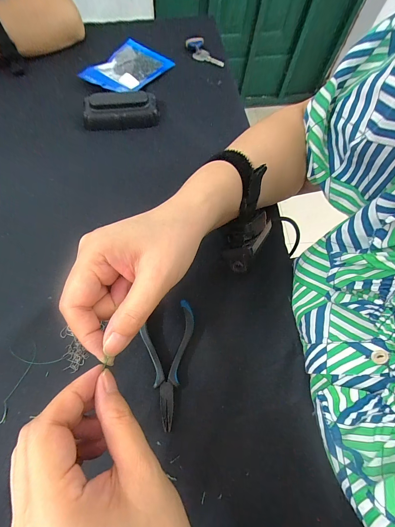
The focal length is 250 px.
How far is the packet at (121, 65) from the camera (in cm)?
41.4
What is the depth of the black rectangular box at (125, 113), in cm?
35.9
